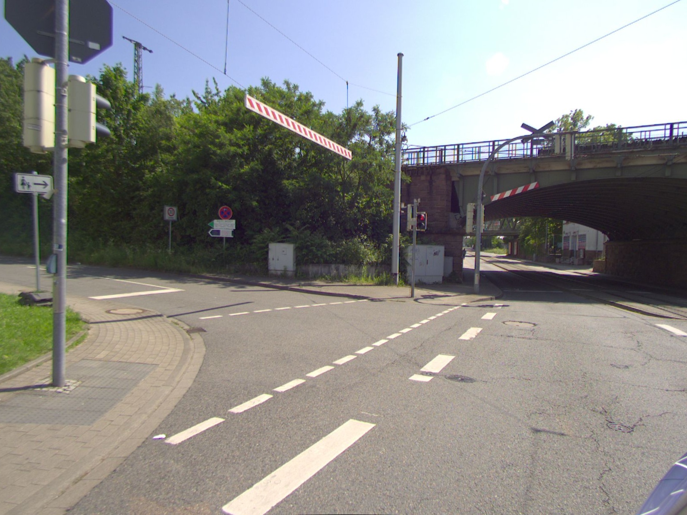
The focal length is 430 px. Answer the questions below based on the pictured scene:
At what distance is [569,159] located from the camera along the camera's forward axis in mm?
18957

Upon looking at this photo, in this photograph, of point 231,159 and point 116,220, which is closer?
point 231,159

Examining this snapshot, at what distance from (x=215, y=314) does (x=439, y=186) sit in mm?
15587

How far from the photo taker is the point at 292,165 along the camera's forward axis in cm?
2044

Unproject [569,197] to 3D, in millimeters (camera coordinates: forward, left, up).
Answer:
(27452, -14593, 3716)

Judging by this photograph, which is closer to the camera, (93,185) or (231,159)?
(231,159)

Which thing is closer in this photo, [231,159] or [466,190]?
[231,159]

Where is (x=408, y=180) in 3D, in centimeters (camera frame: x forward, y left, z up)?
(1934, -295, 339)

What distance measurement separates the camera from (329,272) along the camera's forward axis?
1807cm

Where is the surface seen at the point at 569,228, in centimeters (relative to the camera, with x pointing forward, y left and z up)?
(5882, -3128, 378)

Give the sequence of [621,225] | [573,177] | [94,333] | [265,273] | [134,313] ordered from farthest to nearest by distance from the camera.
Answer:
[621,225] > [573,177] > [265,273] > [134,313] > [94,333]

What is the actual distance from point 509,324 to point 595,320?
2583 millimetres

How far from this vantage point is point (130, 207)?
934 inches

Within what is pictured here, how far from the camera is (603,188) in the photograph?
22.6 meters

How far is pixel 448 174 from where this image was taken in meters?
21.7

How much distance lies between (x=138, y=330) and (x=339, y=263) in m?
11.7

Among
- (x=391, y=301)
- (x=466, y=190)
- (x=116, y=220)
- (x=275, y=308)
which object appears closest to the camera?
(x=275, y=308)

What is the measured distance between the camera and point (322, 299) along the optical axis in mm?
12919

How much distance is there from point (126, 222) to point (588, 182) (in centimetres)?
2408

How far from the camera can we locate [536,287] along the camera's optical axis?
812 inches

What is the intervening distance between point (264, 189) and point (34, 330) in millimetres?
16230

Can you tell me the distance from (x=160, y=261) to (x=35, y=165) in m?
17.9

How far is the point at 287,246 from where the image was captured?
17.5 metres
